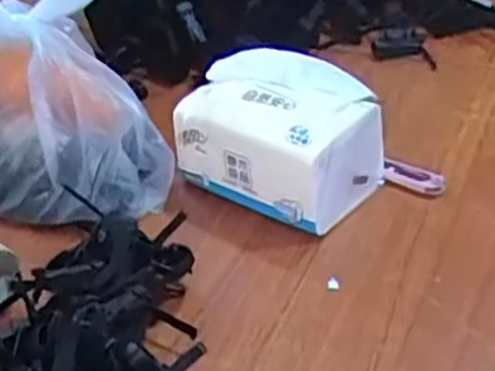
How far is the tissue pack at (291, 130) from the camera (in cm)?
58.8
